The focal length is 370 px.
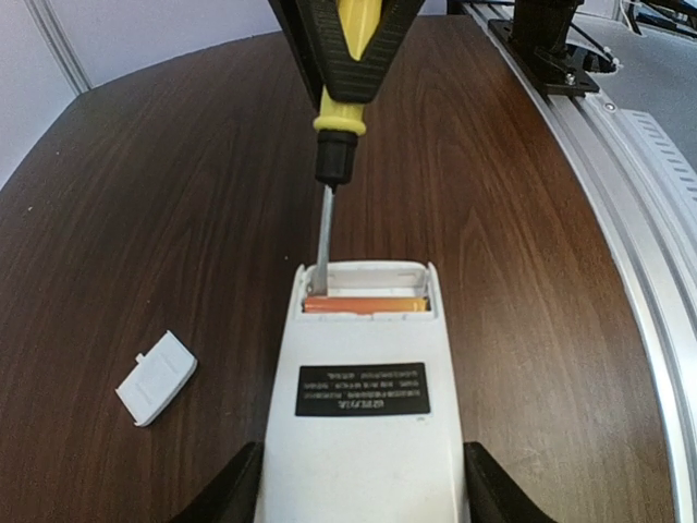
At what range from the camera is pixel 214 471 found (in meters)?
0.146

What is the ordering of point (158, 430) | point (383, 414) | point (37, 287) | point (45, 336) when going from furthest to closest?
point (37, 287) → point (45, 336) → point (158, 430) → point (383, 414)

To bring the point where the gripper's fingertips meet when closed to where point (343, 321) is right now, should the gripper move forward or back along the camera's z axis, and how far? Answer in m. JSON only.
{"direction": "forward", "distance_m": 0.020}

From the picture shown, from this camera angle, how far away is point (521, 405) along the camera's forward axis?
5.81 inches

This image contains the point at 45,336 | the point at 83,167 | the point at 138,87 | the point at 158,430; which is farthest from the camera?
the point at 138,87

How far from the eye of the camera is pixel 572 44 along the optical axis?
34.2 centimetres

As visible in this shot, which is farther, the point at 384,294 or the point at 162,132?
the point at 162,132

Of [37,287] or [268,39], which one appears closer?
[37,287]

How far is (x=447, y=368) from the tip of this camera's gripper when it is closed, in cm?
3.6

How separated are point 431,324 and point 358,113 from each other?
0.243ft

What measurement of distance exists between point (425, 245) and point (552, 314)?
0.080 meters

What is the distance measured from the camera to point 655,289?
16.7 cm

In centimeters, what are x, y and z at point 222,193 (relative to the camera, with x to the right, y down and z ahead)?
(-9.9, -5.7, 25.2)

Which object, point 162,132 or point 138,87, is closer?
point 162,132

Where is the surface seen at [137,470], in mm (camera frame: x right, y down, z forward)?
(-113, 102, 146)

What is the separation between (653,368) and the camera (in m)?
0.143

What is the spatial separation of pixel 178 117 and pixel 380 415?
37.9 cm

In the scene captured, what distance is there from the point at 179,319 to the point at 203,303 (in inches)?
0.70

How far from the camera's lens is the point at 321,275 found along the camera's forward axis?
0.429 feet

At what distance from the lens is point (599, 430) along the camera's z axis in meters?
0.133

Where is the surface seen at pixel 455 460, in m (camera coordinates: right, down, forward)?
(0.024, 0.047, 0.080)

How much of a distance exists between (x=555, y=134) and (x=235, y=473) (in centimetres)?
30.1

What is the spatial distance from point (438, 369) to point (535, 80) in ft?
1.043

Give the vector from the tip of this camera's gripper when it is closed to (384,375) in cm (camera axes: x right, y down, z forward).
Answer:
(0.6, -2.5, 0.5)

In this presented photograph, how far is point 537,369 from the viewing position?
15.6 centimetres

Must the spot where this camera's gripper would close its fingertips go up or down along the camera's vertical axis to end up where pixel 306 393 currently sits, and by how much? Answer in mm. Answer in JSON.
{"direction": "up", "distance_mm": 20}

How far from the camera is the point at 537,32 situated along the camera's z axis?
290mm
